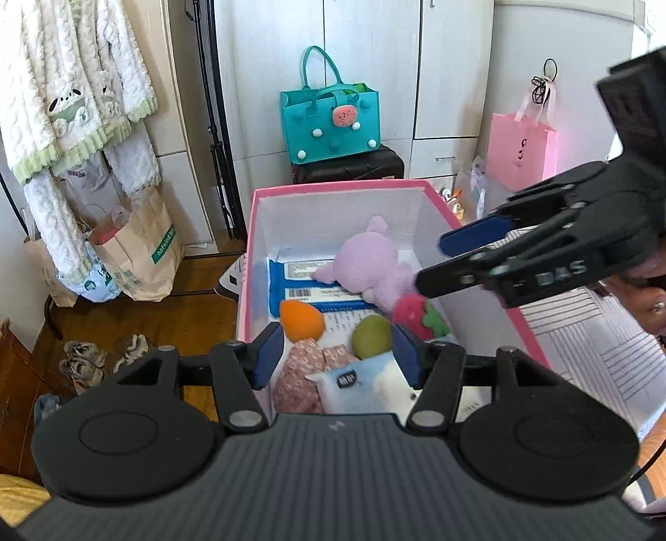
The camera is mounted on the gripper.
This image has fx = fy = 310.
Question: How far from the camera would you say the surface at x=246, y=132 is? Roughly is fine.
Answer: approx. 929mm

Question: How far apart are the surface at x=149, y=227 and the surface at x=246, y=132 in real space, point to point? Roughly is fine.
Answer: approx. 448mm

Question: Estimate the camera's range to the surface at x=464, y=326. Roughly is fine.
Answer: approx. 279mm

Question: Estimate depth: the surface at x=438, y=392. Roughly is fine.
Answer: approx. 70mm

Question: The surface at x=356, y=135 is how far from the camera? Roughly is fine.
Answer: approx. 869mm

Question: Judging from the image, how far is the surface at x=464, y=326 from the surface at x=420, y=31? Roughly is fine.
Answer: approx. 1018mm

Question: Is the gap between the camera and the surface at x=420, y=31 smaller than 1200mm? Answer yes or no.
Answer: yes

Question: Using depth, how far is the surface at x=87, y=301 from the surface at x=356, y=135? Roughly is fine.
Answer: approx. 1346mm

